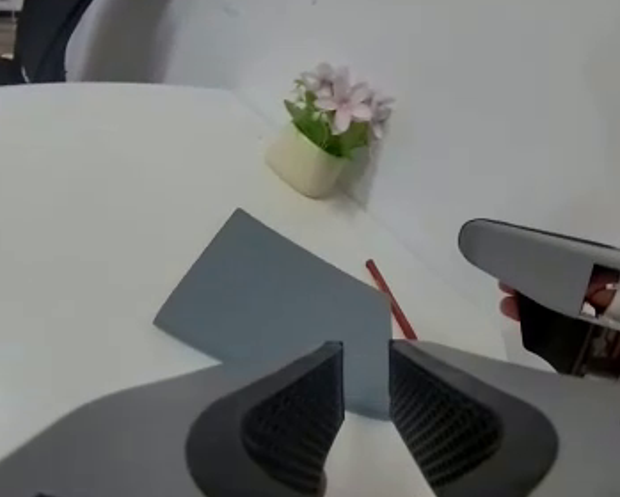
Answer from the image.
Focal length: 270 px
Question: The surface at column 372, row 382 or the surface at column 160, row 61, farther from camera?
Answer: The surface at column 160, row 61

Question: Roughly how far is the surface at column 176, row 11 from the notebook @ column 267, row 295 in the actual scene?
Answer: 31.8 in

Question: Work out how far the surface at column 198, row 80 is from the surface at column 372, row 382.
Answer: 28.9 in

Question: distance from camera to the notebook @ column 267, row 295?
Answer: 10.3 in

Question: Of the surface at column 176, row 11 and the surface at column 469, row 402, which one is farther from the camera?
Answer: The surface at column 176, row 11

